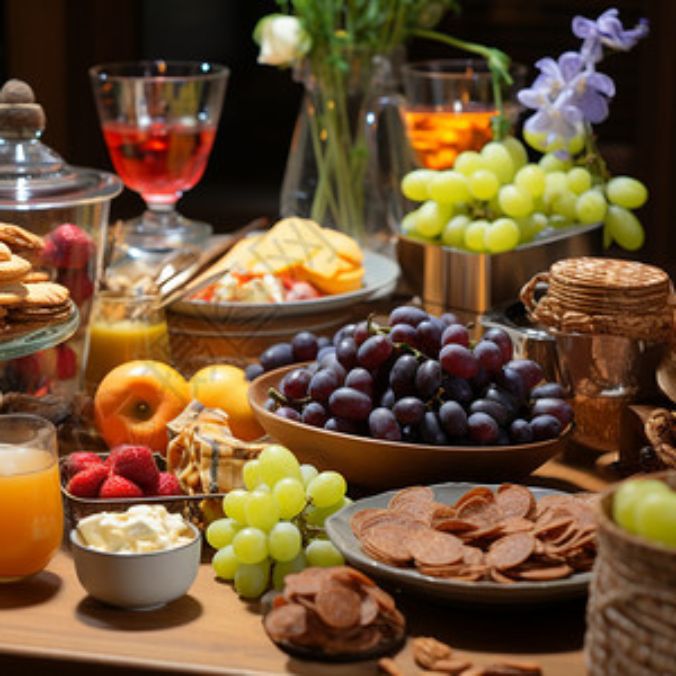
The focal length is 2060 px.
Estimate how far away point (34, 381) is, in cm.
165.1
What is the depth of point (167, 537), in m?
1.33
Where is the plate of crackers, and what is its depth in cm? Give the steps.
Location: (474, 541)
Endpoints: (327, 532), (593, 548)
Apparent size = √((593 - 327)² + (548 - 532)²) = 266 px
Actual size ≈ 17.0 cm
Depth = focal length × actual size / apparent size = 2060 × 17.0 / 266 = 131.7 cm
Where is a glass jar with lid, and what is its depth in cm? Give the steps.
Location: (41, 212)
Endpoints: (5, 84), (75, 395)
Apparent size = √((75 - 5)² + (395 - 84)²) = 319 px
Actual size ≈ 25.4 cm
Depth = focal length × actual size / apparent size = 2060 × 25.4 / 319 = 164.0 cm
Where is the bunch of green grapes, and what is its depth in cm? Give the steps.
Location: (519, 199)
Endpoints: (406, 197), (645, 199)
Apparent size = √((645 - 406)² + (199 - 197)²) = 239 px
Actual size ≈ 20.2 cm
Depth = focal length × actual size / apparent size = 2060 × 20.2 / 239 = 174.1 cm
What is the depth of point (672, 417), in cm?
146.0
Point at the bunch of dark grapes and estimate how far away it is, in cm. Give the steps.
Location: (417, 384)
Endpoints: (248, 368), (568, 404)
Apparent size = √((568 - 248)² + (404 - 368)²) = 322 px
Actual size ≈ 22.7 cm
Depth = focal length × actual size / apparent size = 2060 × 22.7 / 322 = 145.2 cm
